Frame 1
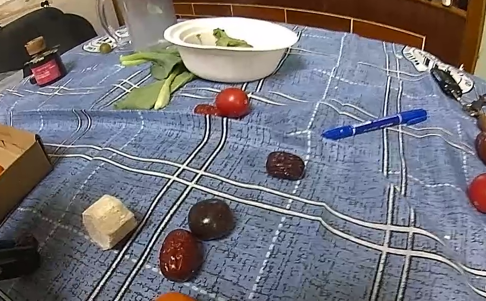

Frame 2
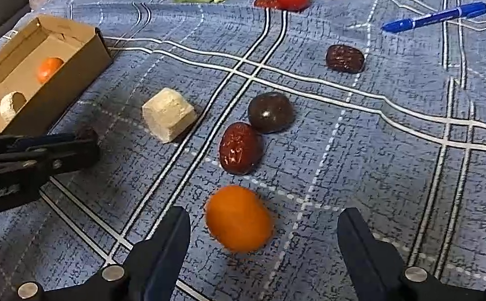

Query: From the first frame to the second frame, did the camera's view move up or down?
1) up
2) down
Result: 2
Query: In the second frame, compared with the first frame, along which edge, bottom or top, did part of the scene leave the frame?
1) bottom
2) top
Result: 2
